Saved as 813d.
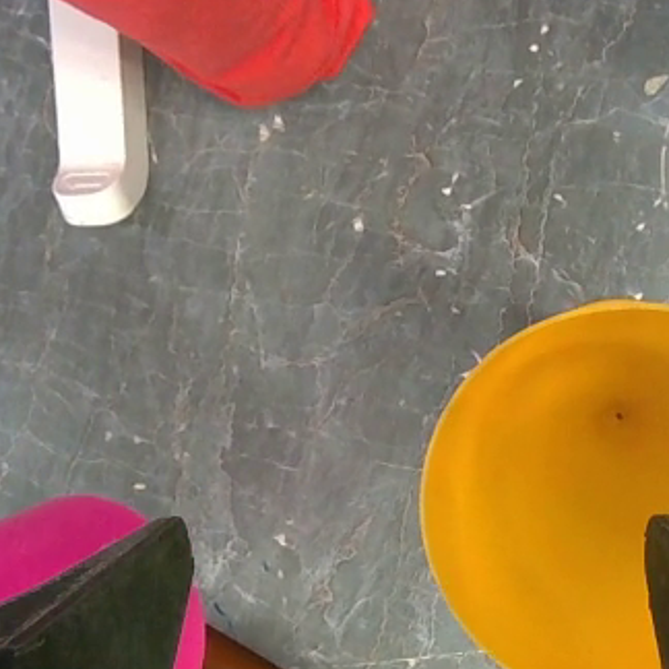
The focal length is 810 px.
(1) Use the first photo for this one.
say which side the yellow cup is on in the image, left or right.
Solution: Right.
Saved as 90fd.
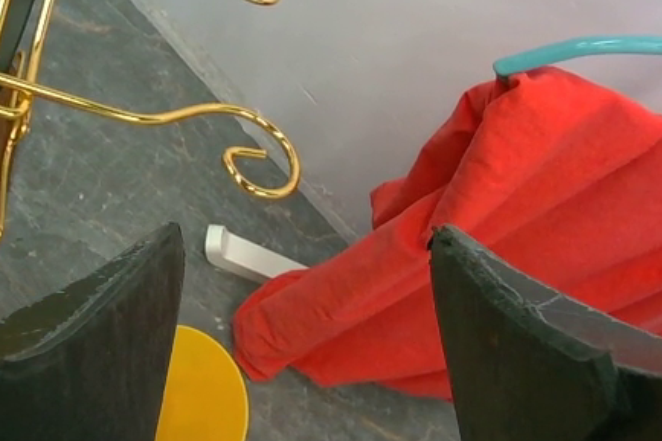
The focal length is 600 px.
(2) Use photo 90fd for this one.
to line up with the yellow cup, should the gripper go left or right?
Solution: Left.
